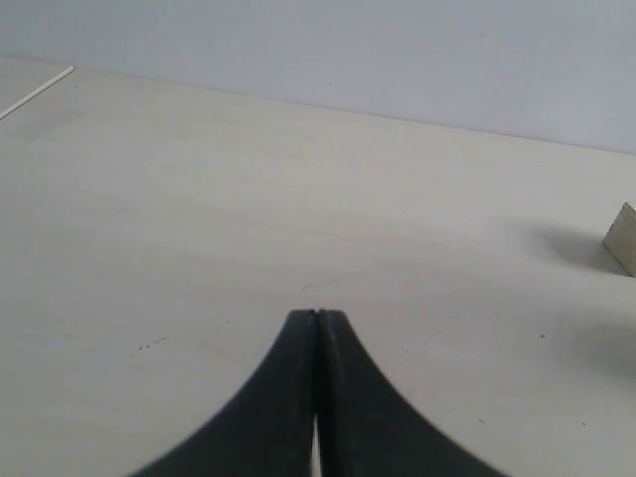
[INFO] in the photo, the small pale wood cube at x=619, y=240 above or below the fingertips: Above
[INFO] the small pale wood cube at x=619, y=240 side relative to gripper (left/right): Right
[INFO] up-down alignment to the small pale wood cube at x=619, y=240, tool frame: 11.3cm down
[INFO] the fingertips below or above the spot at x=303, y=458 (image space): Above
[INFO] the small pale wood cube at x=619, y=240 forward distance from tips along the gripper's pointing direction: 32.6cm
